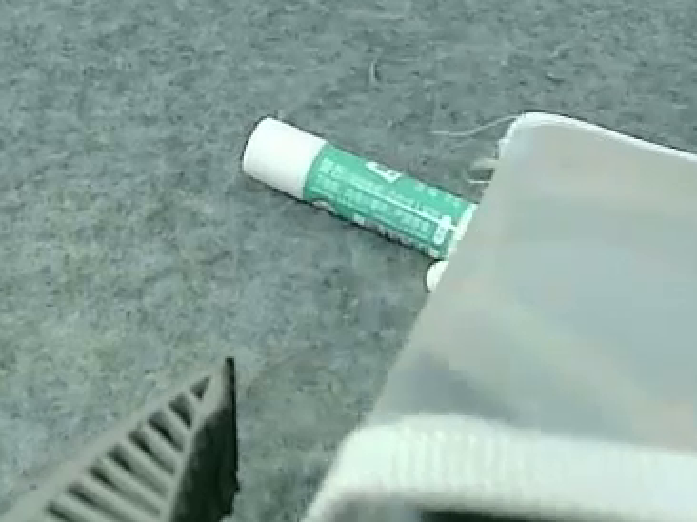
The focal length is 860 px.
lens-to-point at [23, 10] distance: 29 cm
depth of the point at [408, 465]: 9 cm
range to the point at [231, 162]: 25 cm
